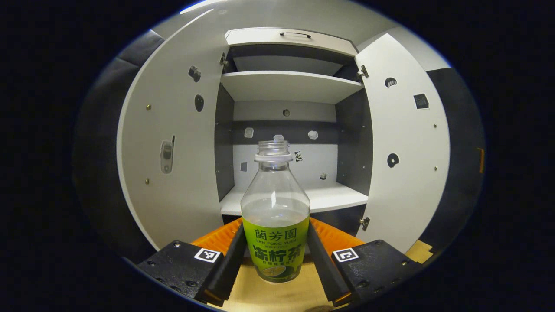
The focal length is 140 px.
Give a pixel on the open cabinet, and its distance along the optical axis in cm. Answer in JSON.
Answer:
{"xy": [286, 86], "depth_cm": 43.3}

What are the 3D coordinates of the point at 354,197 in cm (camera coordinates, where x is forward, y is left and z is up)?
(39.9, -26.0, -15.2)

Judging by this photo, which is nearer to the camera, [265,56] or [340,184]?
[265,56]

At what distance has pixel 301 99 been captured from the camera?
1.835ft

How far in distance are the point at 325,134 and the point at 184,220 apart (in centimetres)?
63.1

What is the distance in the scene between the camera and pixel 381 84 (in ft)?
0.828

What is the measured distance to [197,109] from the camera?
0.712 ft

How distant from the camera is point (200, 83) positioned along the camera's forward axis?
0.684 ft

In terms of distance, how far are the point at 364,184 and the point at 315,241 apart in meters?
0.409

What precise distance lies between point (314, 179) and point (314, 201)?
227 mm

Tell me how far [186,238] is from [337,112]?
29.21 inches

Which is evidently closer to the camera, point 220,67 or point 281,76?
point 220,67

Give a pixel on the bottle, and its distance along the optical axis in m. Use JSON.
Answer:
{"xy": [275, 217], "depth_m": 0.094}

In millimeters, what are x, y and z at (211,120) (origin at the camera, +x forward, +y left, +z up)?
(290, 154, 100)

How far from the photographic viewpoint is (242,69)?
0.506m

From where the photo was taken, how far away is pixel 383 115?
0.280m

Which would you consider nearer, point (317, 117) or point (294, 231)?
point (294, 231)

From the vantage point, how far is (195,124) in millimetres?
220

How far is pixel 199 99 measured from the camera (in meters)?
0.221
